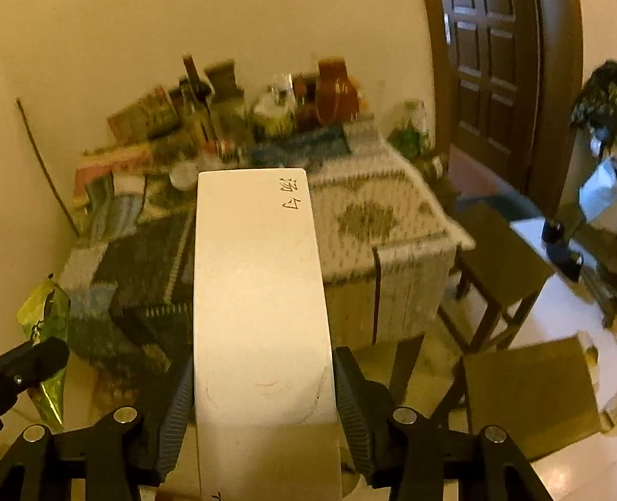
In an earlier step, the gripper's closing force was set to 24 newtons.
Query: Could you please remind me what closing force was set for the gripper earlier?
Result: The closing force was set to 24 newtons.
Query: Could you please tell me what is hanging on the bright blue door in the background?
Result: The door in the background is actually dark brown, and nothing can be seen hanging on it.
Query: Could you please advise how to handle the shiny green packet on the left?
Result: Grip it gently to avoid crushing it.
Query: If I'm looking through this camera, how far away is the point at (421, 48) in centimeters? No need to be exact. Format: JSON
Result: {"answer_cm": 86}
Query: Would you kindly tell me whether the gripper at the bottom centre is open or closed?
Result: The gripper is open, with its fingers apart on either side of the long white object.
